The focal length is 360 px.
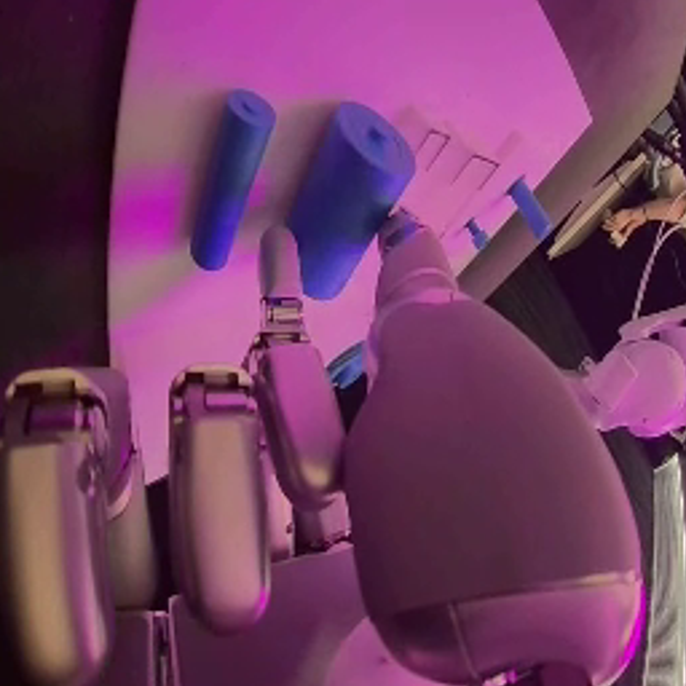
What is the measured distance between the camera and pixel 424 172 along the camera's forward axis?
0.155 metres

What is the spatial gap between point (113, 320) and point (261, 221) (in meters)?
0.068

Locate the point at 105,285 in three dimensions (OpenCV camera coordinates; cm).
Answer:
(-8.6, -1.6, 11.4)

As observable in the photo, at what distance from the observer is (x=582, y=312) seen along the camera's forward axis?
8.022 ft

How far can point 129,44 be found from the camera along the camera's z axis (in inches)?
2.52

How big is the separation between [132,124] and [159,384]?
13.2 cm

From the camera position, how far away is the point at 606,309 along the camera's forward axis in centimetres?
232.9

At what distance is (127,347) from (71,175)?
79mm

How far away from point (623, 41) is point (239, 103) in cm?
30.1

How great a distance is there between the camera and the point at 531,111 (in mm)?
197

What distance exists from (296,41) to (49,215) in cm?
8.2

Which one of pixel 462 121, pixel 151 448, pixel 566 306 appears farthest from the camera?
pixel 566 306

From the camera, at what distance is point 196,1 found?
66 mm

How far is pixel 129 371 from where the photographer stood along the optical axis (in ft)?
0.518

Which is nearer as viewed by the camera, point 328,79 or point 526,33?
point 328,79

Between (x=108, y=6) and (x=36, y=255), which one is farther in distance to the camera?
(x=36, y=255)

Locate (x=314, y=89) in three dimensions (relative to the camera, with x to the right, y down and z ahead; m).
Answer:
(-0.009, -0.066, 0.106)

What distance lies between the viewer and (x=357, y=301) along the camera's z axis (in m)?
0.275

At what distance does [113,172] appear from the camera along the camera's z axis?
86mm

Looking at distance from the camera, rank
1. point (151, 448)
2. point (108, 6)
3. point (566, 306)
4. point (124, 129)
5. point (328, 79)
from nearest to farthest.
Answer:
point (108, 6), point (124, 129), point (328, 79), point (151, 448), point (566, 306)

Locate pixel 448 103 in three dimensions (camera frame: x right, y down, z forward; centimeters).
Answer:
(4.8, -8.9, 14.8)

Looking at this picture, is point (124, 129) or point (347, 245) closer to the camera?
point (124, 129)

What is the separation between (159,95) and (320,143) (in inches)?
2.46
